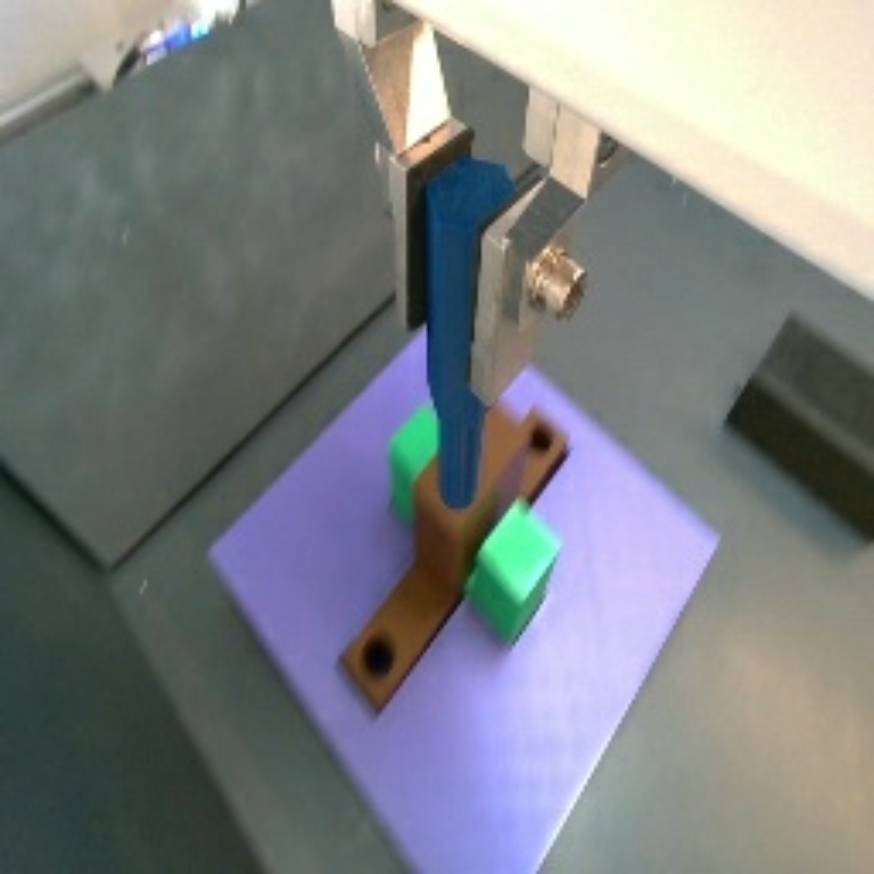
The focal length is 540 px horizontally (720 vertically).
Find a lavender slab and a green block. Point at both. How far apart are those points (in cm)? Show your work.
Lavender slab: at (483, 752), depth ≈ 28.4 cm
Green block: at (506, 582), depth ≈ 26.9 cm
Gap across the image ≈ 7.2 cm
Depth gap = 28.4 - 26.9 = 1.5 cm
Distance = √(gap across the image² + depth gap²) = √(7.2² + 1.5²) = 7.4 cm
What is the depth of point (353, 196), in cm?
46.4
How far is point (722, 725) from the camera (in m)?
0.34
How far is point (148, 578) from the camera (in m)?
0.38
